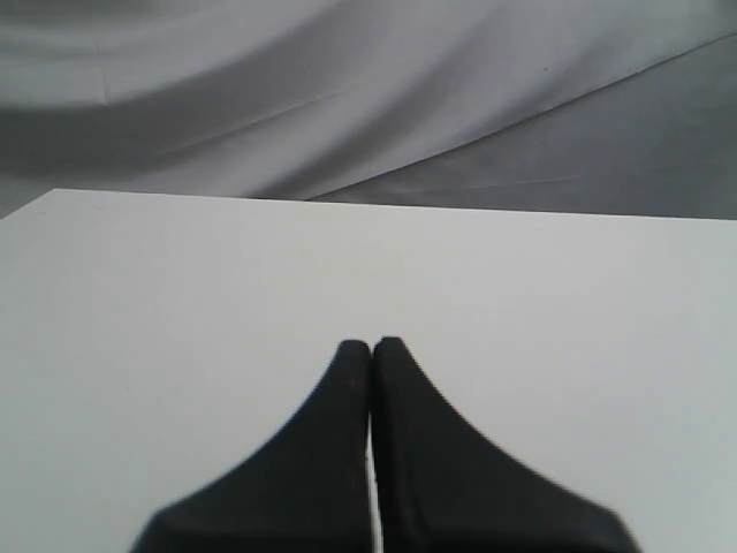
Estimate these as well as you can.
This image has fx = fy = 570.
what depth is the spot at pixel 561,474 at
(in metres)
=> 0.34 m
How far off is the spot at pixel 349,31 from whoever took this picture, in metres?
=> 1.05 m
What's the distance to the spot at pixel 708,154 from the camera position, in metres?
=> 1.19 m
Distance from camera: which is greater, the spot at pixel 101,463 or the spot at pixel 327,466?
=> The spot at pixel 101,463
